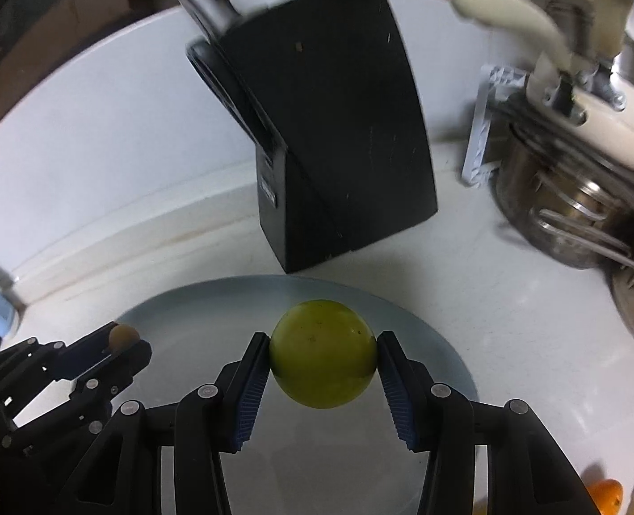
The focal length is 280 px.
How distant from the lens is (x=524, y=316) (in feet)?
0.620

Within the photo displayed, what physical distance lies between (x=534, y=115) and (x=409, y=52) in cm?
15.2

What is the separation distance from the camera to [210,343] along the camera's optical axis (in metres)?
0.199

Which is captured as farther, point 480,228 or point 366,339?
point 480,228

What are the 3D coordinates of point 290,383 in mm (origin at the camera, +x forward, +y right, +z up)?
(100, -11, -49)

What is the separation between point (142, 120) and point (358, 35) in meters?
0.210

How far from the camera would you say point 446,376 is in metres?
0.148

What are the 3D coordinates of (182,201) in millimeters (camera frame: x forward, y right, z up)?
(272, -148, 62)

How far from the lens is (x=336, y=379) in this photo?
0.311 feet

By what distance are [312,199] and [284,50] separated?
4.21 inches

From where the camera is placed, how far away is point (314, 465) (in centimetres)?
13.4

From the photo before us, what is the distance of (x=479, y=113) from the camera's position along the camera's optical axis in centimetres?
23.9

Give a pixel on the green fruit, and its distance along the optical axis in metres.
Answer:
[321,353], 0.096 metres

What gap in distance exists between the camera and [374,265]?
24.6 cm

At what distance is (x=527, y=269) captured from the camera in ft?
0.729

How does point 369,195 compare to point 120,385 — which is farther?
point 369,195

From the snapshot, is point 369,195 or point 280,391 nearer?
point 280,391

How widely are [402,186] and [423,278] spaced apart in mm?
84
